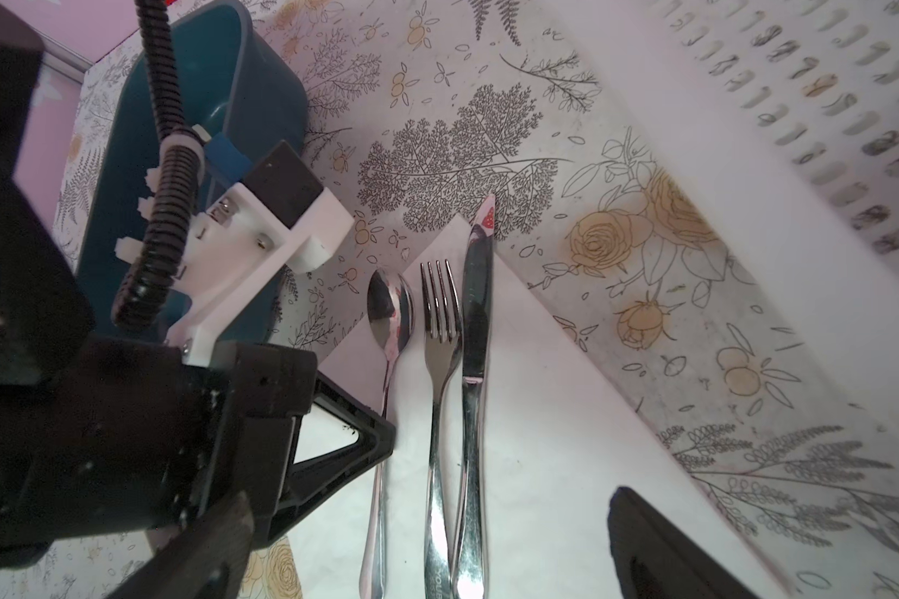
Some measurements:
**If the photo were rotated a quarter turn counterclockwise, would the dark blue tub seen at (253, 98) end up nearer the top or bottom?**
bottom

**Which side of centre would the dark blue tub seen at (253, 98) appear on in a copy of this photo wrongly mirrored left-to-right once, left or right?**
right

